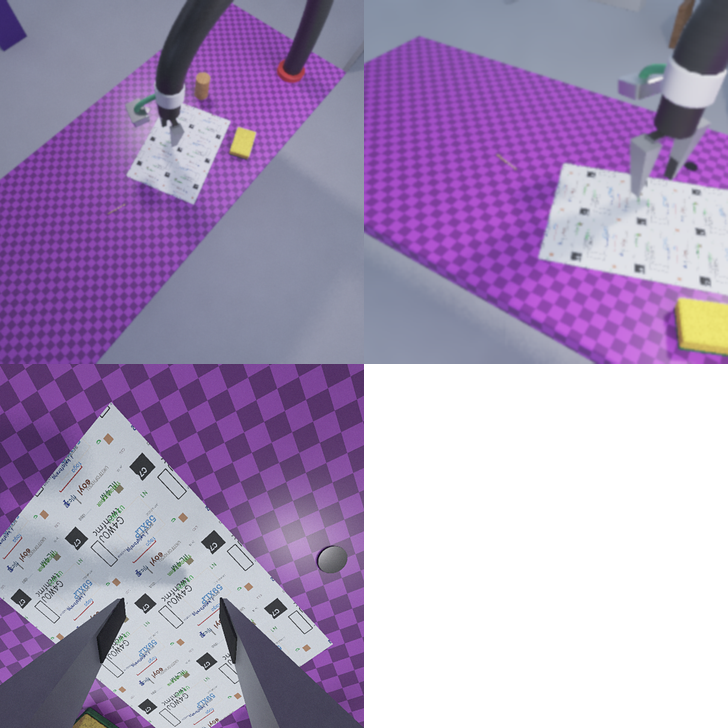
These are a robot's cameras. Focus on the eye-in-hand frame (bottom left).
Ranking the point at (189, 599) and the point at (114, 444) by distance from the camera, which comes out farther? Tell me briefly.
The point at (189, 599) sits farther back.
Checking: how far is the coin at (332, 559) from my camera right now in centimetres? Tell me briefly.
Its depth is about 16.3 centimeters.
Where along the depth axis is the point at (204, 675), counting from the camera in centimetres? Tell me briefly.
About 19.5 centimeters.
